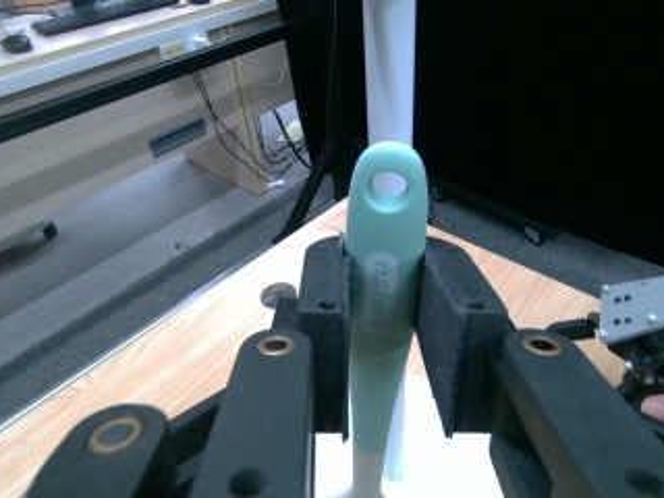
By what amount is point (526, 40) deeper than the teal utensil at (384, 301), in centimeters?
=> Roughly 109cm.
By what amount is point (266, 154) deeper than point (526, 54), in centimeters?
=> Roughly 79cm.
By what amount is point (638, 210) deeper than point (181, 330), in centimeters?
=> Roughly 69cm.
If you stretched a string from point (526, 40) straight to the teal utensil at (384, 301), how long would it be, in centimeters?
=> Just about 134cm.
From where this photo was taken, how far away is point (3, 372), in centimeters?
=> The camera is 134cm from point (3, 372).
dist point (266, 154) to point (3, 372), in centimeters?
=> 126cm or so.
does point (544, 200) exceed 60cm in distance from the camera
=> Yes.
